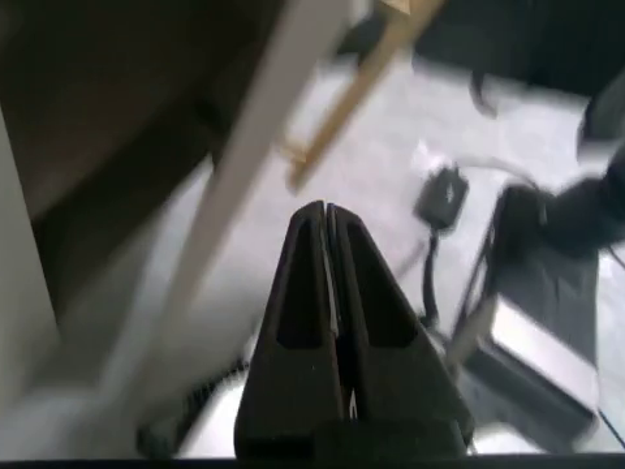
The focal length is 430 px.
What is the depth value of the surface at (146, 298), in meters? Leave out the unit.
0.724
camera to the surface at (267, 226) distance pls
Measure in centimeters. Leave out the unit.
91.7
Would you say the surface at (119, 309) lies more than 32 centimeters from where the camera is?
yep
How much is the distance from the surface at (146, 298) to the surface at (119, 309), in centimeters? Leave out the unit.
4.8
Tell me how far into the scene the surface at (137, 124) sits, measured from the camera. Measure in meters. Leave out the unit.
0.410
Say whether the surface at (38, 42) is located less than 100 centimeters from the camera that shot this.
yep
